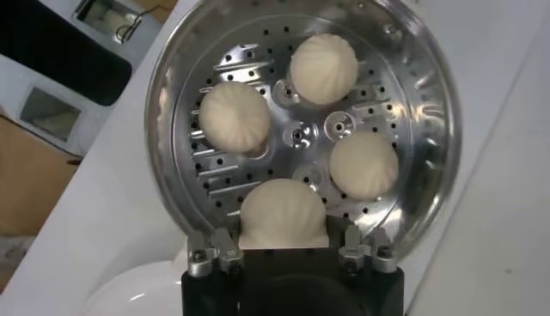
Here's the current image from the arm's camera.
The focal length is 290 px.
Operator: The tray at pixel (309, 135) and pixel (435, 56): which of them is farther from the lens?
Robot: The tray at pixel (309, 135)
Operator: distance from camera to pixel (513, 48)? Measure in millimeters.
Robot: 524 mm
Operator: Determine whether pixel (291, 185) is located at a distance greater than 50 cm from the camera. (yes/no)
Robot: No
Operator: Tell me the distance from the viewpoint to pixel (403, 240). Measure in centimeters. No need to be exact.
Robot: 27 cm
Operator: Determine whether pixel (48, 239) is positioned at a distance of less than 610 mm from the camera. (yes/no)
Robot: Yes
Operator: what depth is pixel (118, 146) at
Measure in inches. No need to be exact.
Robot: 18 in
